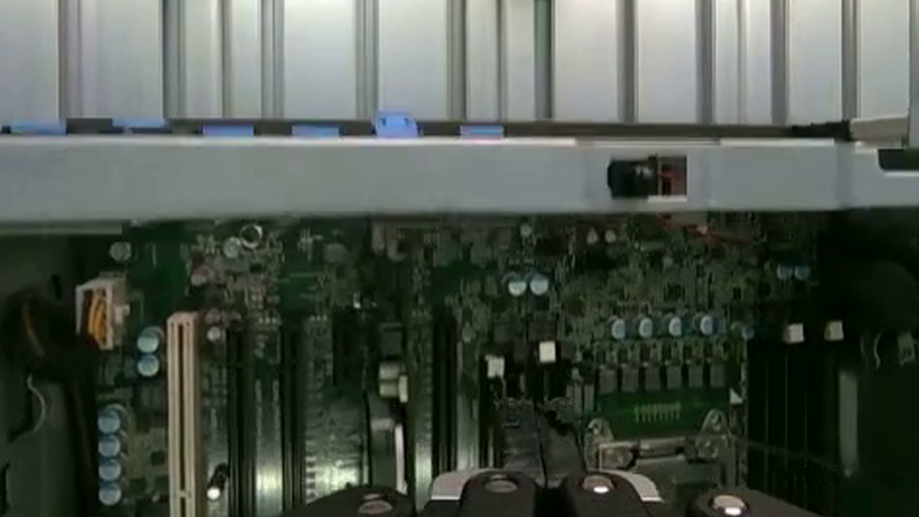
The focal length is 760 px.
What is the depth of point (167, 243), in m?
0.296
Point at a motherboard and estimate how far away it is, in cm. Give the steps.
Location: (293, 363)
Opposite edges: (98, 403), (809, 318)
Size in pixels = √((809 − 98)² + (403 − 318)²) = 716 px
Real size ≈ 30.2 cm
Depth = focal length × real size / size in pixels = 760 × 30.2 / 716 = 32.1 cm
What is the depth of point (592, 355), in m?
0.332
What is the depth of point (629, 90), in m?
0.357
